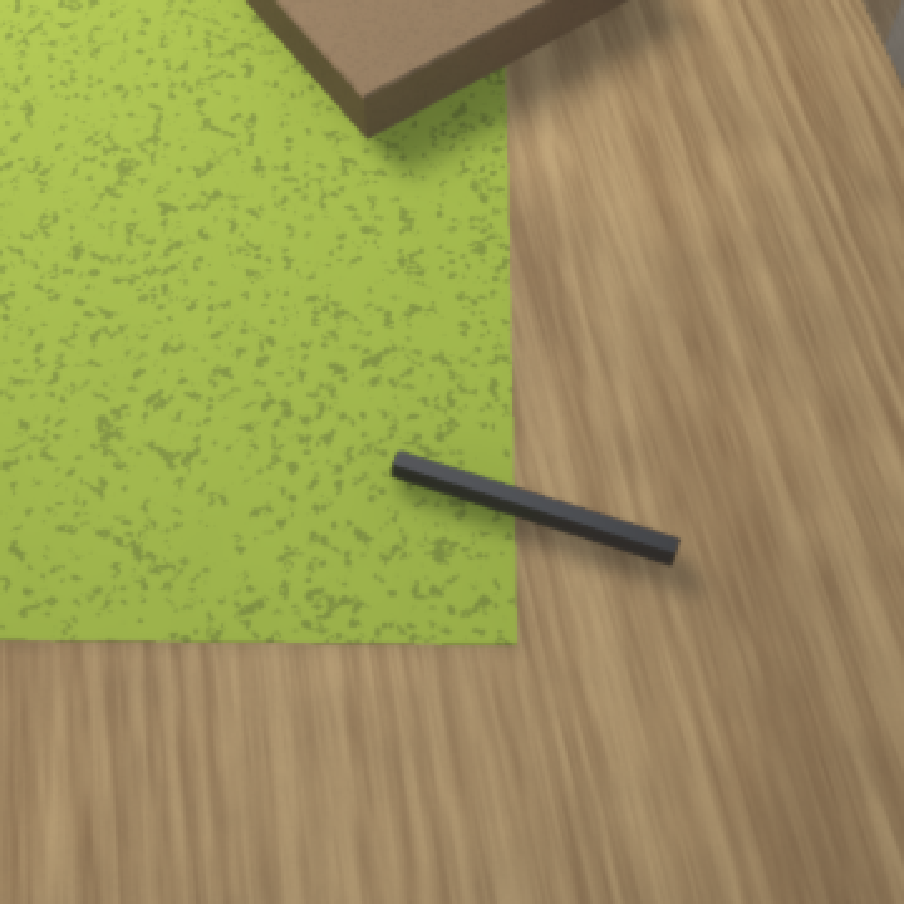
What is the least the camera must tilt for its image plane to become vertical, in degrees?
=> 62°
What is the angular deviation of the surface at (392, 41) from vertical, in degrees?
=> 90°
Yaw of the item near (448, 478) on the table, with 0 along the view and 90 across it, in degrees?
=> 70°
